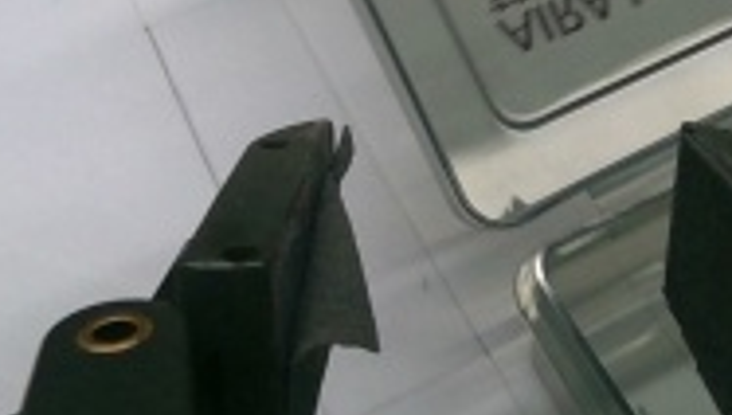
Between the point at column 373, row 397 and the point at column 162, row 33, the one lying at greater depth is the point at column 162, row 33.
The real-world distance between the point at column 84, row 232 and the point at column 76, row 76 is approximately 40 mm.
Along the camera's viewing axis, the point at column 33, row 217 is 177 mm out.
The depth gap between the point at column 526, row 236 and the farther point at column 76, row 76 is 30 mm.
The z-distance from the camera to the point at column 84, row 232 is 174 mm.
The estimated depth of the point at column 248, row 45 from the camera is 192 mm.
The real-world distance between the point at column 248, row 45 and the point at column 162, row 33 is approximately 21 mm.
